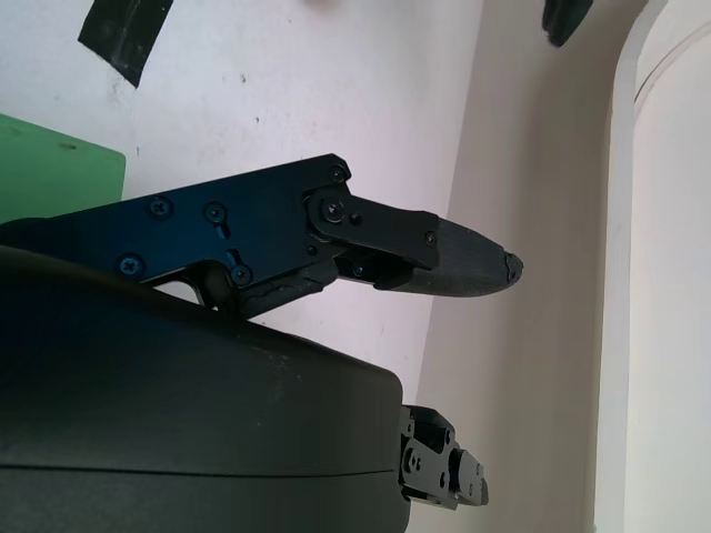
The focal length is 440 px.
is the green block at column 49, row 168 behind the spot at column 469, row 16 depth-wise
No
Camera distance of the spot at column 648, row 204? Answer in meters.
0.830 meters, roughly.
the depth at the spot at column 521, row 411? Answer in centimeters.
Looks like 77.6 centimeters.
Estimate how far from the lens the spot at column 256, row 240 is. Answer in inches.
Roughly 3.3 inches from the viewpoint.
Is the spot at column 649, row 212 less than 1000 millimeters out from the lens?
Yes
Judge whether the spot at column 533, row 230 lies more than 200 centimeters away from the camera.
No
